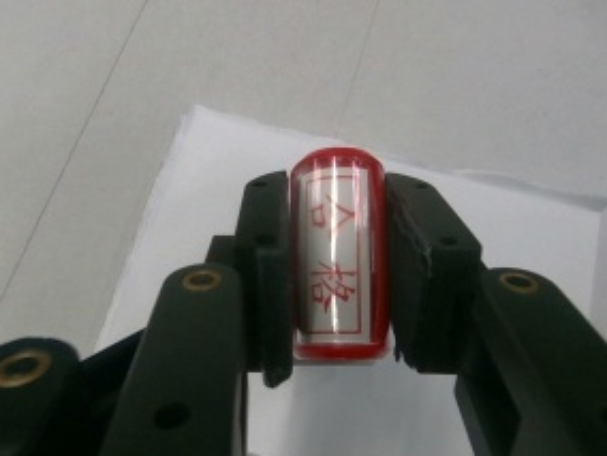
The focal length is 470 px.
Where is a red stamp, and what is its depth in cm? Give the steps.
Location: (338, 257)
Opposite edges: (338, 148), (338, 360)
Span in the image = 360 - 148 = 212 px
True span ~ 4.7 cm
Depth = focal length * true span / span in the image = 470 * 4.7 / 212 = 10.4 cm
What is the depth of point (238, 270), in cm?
8.6
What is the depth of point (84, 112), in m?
0.174
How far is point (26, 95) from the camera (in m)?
0.176
